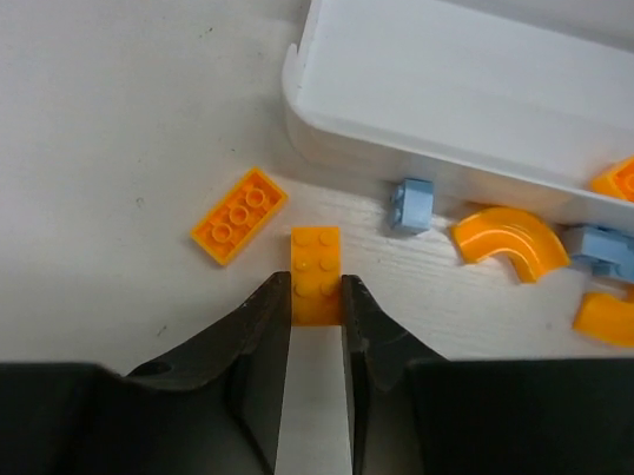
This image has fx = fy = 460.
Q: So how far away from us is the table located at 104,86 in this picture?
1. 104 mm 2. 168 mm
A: 2
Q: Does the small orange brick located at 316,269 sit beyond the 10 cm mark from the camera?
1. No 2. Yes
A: 2
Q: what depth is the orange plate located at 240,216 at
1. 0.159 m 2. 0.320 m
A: 1
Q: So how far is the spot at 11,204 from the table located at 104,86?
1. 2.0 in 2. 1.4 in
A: 1
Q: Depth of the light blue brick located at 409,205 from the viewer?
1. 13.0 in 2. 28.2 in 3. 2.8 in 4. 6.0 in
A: 4
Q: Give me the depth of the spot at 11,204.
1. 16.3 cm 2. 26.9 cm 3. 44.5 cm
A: 1
